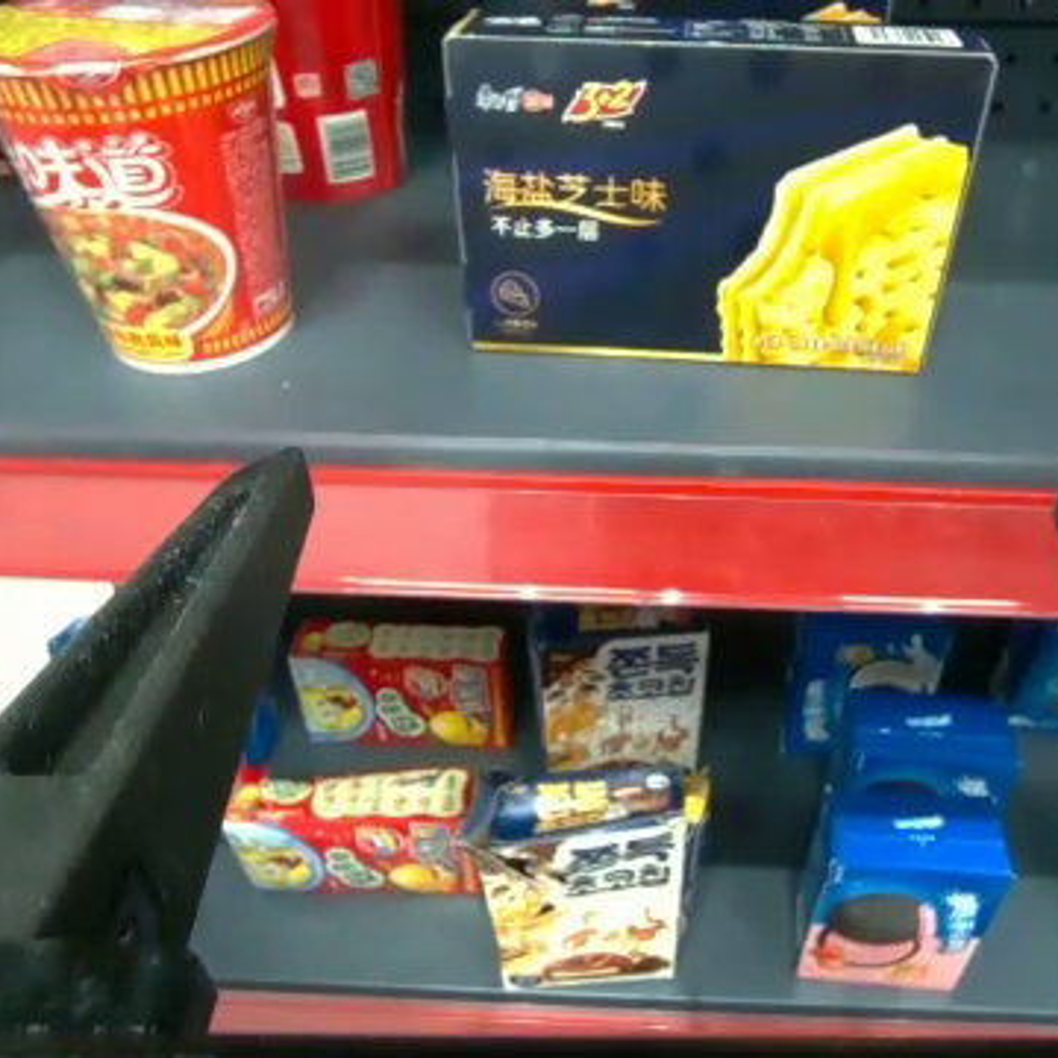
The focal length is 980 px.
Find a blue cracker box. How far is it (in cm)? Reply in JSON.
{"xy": [709, 160], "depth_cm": 29.5}
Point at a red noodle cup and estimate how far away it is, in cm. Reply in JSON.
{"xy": [121, 86], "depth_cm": 26.7}
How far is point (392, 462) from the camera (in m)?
0.304
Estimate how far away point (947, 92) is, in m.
0.280
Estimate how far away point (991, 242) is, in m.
0.425
